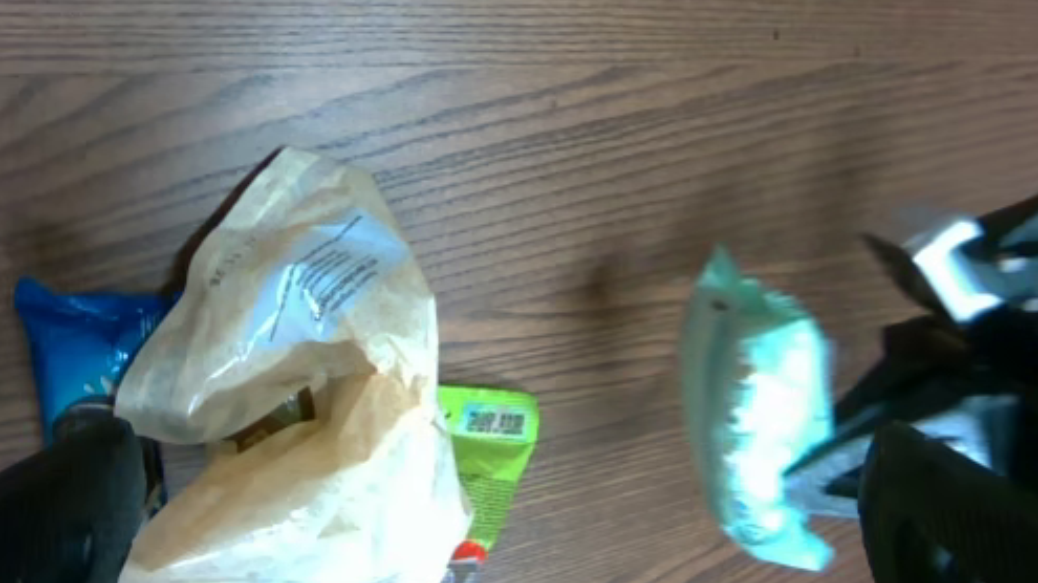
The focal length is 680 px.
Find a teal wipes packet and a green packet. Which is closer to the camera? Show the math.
Teal wipes packet: pixel (751, 342), depth ≈ 26.2 cm
Green packet: pixel (491, 414), depth ≈ 33.3 cm
Comparison: 26.2 < 33.3
Closer to the camera: teal wipes packet
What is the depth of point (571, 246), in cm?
35.7
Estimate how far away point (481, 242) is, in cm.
33.7
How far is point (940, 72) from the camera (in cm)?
45.5
